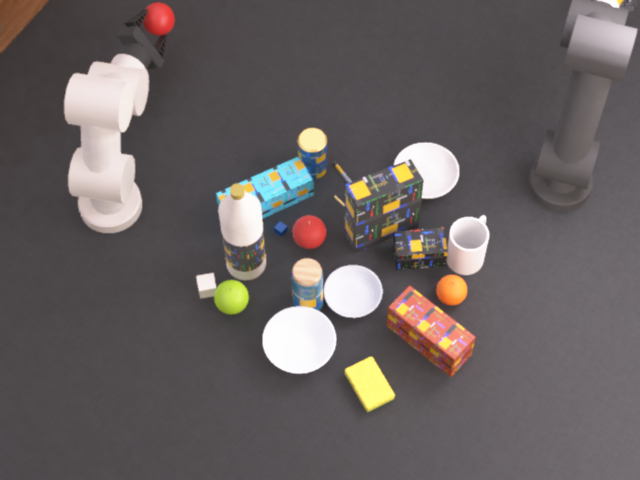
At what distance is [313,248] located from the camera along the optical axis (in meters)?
2.851

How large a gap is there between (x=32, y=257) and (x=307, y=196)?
2.083 feet

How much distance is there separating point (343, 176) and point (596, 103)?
0.625 metres

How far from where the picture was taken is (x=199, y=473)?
2595 millimetres

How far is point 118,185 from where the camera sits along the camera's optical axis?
2.734 meters

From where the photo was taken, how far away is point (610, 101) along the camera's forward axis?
304.2 centimetres

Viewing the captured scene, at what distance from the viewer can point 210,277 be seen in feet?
9.100

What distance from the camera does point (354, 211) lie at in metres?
2.705

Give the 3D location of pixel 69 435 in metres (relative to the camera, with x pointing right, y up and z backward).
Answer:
(-0.521, -0.406, -2.638)

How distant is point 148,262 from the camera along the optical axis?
283.6 centimetres

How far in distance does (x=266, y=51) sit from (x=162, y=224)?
54.1 cm

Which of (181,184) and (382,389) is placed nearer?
(382,389)

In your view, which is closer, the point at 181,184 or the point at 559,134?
the point at 559,134

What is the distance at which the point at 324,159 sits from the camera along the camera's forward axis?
2888 mm

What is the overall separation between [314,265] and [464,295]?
13.45 inches

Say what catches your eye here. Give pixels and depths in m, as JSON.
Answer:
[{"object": "bottle", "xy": [242, 233], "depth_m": 2.630}]

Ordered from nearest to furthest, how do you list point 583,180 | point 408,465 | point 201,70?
point 408,465
point 583,180
point 201,70

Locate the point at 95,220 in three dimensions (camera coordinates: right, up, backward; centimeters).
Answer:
(-50.4, 4.4, -285.0)
